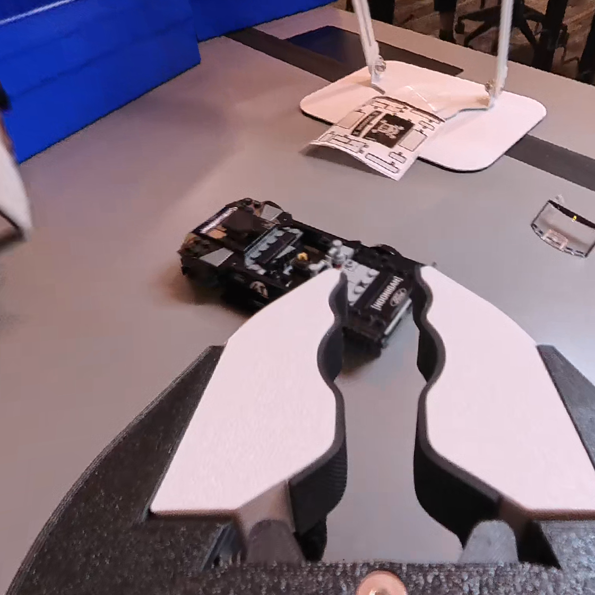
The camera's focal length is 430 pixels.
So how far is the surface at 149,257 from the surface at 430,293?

Looks like 26.5 centimetres.

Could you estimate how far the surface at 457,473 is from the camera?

Its depth is about 6.4 centimetres.

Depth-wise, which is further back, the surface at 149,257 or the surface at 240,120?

The surface at 240,120 sits farther back.

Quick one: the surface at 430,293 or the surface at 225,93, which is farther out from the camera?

Probably the surface at 225,93.

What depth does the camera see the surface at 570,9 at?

Its depth is about 267.6 centimetres.

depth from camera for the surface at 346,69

Somewhere near 52.9 centimetres.

